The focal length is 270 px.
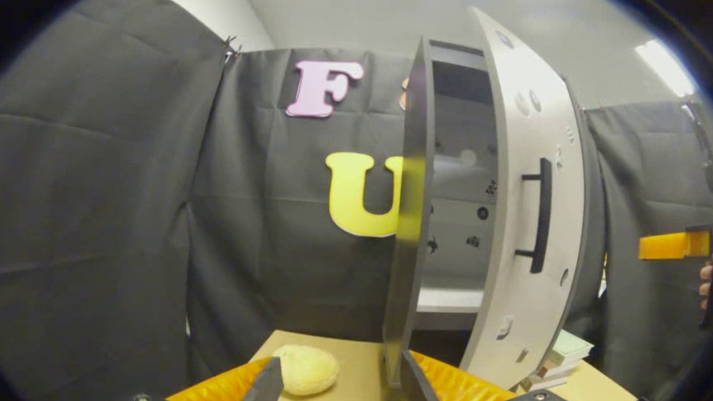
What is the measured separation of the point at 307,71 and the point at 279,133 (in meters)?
0.361

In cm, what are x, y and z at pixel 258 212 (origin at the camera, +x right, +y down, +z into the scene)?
(-33.8, 4.3, 85.7)

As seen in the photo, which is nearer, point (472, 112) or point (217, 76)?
point (472, 112)

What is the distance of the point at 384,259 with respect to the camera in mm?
841

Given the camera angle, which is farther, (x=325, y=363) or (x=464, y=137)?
(x=464, y=137)

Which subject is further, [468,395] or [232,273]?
[232,273]

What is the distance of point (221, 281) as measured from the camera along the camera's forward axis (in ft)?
2.638

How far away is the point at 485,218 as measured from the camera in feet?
2.392

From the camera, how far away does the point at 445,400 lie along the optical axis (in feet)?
0.248

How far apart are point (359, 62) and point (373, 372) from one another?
133.0 cm

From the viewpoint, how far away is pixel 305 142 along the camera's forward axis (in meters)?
0.917

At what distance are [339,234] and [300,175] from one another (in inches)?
10.41

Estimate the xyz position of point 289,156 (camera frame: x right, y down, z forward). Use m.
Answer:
(-0.235, -0.184, 0.902)

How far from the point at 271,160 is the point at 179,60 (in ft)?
2.113

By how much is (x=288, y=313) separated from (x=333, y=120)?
0.817 meters

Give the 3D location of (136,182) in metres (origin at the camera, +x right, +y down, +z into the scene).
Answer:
(-0.658, -0.089, 0.587)

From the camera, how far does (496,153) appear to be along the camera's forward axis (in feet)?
2.459

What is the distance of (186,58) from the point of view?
29.55 inches

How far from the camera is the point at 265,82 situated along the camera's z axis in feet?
3.135

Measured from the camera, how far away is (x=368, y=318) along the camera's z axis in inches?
32.56

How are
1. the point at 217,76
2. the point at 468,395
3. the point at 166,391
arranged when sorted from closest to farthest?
the point at 468,395
the point at 166,391
the point at 217,76

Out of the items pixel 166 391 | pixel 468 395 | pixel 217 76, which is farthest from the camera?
pixel 217 76

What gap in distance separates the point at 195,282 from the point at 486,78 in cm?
114.9
